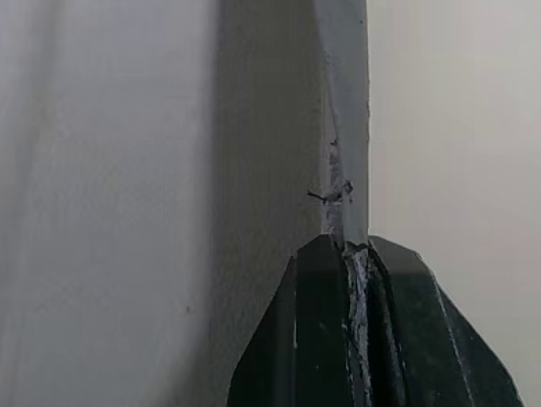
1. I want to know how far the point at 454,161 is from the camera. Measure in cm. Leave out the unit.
11.9
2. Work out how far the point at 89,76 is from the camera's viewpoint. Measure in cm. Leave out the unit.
13.0
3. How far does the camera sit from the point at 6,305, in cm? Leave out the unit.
11.2
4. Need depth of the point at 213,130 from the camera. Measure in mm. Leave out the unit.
123
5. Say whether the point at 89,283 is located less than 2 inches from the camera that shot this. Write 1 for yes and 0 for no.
0
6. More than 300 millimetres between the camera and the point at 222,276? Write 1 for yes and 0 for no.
0
